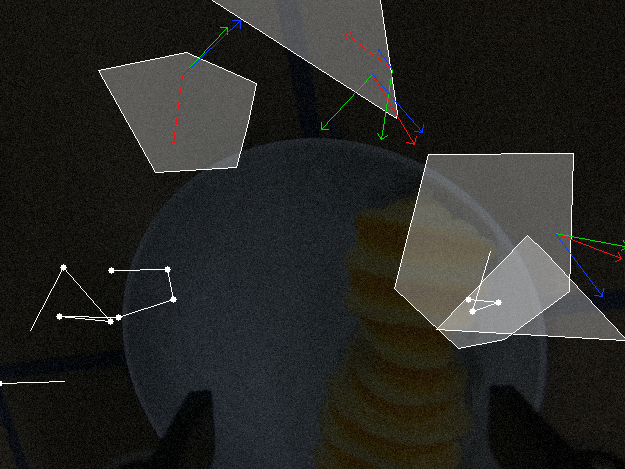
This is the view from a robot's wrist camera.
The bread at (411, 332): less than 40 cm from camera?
Yes
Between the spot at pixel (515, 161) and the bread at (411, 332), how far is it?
Around 9.0 cm
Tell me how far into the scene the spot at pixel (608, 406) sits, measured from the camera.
Around 21.6 cm
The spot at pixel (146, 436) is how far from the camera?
Around 27.7 cm
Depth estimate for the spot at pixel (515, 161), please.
Around 20.2 cm
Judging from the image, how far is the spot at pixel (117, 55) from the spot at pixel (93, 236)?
Around 9.8 cm
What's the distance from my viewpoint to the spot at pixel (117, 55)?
Around 23.0 cm
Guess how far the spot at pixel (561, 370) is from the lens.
Around 21.7 cm
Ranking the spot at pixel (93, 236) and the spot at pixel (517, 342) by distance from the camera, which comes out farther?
The spot at pixel (93, 236)
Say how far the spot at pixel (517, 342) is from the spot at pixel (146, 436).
Around 22.1 cm
